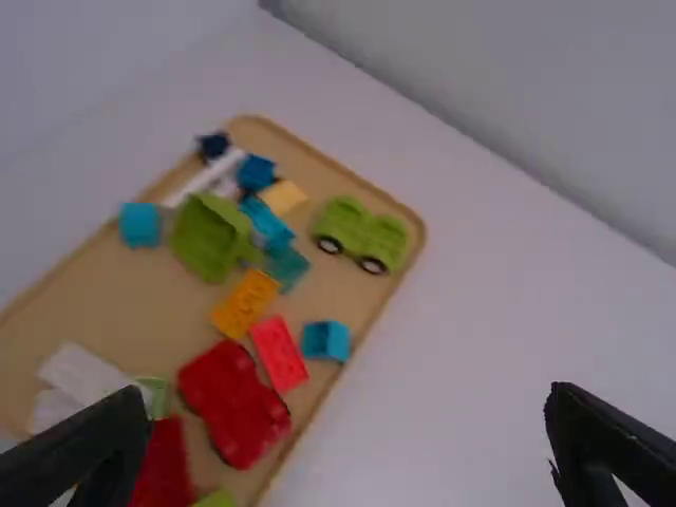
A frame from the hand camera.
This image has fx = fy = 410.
camera depth of the spot at <648, 363>: 17.3 inches
farther object (the spot at <611, 281> | the spot at <651, 71>): the spot at <611, 281>
lens-to-spot at <550, 284> distance: 18.3 inches
the spot at <648, 363> distance from the spot at <550, 284>: 5.0 inches
measured depth of the spot at <433, 303>: 16.9 inches
camera-to-spot at <527, 20> distance: 17.3 inches
the spot at <352, 298> camera distance: 16.2 inches
